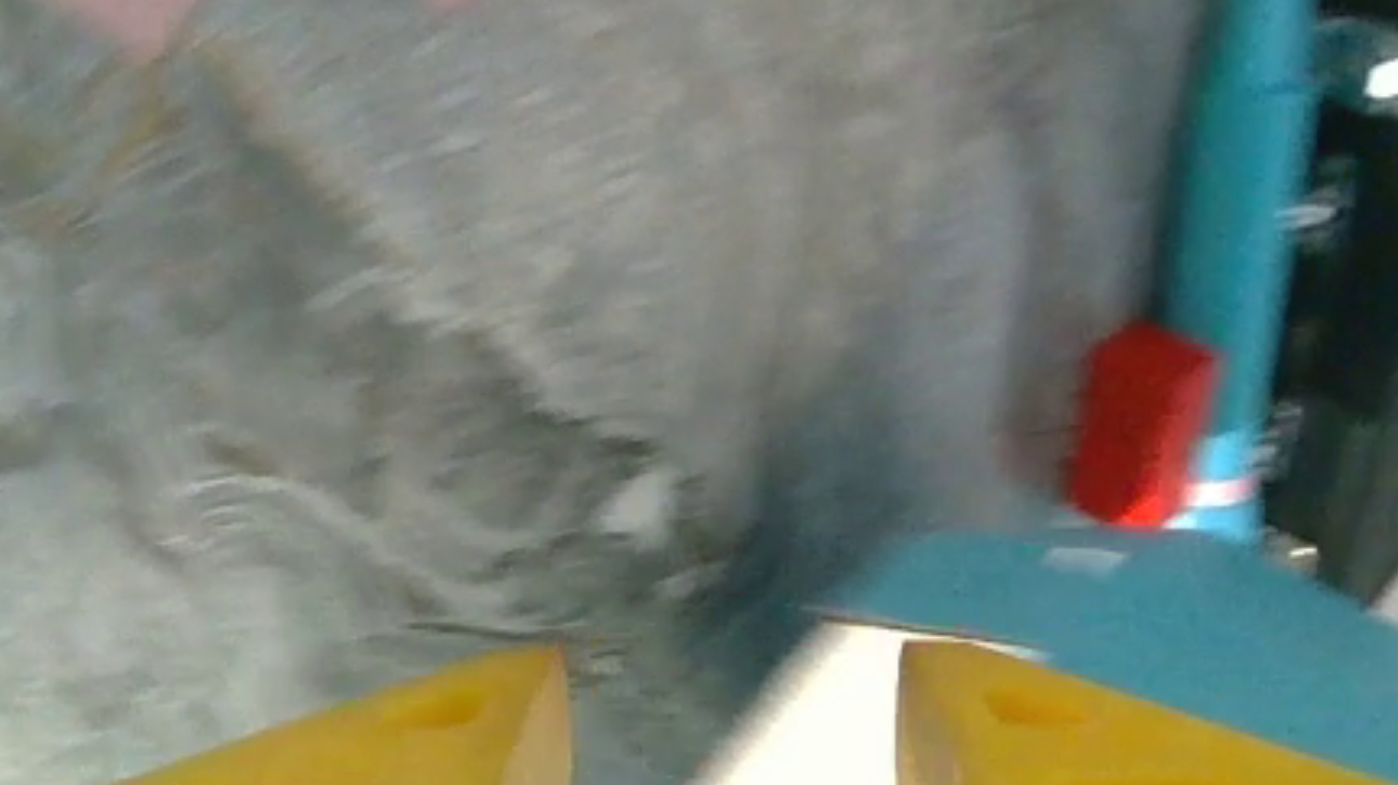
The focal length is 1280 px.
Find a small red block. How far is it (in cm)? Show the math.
Pixel: (1153, 381)
Edge pixels: (1081, 410), (1194, 441)
Span in the image = sqrt((1194 - 1081)^2 + (441 - 410)^2) = 117 px
True span ≈ 3.5 cm
Distance = focal length * true span / span in the image = 1280 * 3.5 / 117 = 38.3 cm
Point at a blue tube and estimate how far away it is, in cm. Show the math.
Pixel: (1253, 102)
Edge pixels: (1172, 236), (1291, 252)
Span in the image = sqrt((1291 - 1172)^2 + (252 - 236)^2) = 120 px
True span ≈ 3.6 cm
Distance = focal length * true span / span in the image = 1280 * 3.6 / 120 = 38.4 cm
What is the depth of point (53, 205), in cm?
15.6
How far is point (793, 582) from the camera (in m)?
0.311
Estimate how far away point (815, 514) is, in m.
0.308
